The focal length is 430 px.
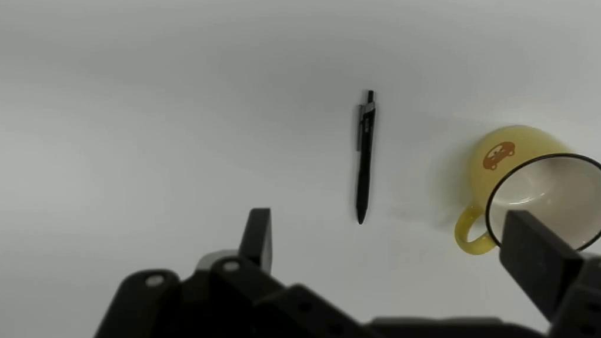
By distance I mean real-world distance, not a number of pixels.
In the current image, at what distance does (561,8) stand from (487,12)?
5.8cm

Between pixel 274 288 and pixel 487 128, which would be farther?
pixel 487 128

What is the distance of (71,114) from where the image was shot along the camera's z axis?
0.442 metres

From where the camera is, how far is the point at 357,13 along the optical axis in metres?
0.372

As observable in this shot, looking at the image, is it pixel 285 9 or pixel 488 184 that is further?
pixel 285 9

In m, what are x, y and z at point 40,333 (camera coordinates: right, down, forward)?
(-0.347, 0.220, 0.581)

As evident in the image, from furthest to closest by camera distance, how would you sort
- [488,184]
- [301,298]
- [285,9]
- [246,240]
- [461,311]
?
1. [461,311]
2. [285,9]
3. [488,184]
4. [246,240]
5. [301,298]

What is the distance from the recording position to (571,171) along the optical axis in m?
0.368

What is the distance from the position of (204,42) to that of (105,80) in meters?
0.108

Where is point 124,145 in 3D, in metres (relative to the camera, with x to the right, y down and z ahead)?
(-0.182, -0.024, 0.450)

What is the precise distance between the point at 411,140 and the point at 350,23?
0.124m

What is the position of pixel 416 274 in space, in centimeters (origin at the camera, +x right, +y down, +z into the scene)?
(13.0, 11.8, 47.9)

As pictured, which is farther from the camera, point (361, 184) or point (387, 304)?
point (387, 304)

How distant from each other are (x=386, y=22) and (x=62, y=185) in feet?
1.247

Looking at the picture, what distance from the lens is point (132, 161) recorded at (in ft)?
1.499

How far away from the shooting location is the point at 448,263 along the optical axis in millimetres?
468

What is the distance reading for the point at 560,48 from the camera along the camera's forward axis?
36.6cm

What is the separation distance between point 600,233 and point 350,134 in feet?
0.733

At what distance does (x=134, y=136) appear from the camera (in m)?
0.445

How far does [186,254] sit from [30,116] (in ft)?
0.712

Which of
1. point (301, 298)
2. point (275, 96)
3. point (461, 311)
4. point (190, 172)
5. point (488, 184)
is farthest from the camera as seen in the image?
point (461, 311)

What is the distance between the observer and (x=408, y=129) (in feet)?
1.346

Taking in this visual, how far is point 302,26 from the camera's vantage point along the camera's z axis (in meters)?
0.382
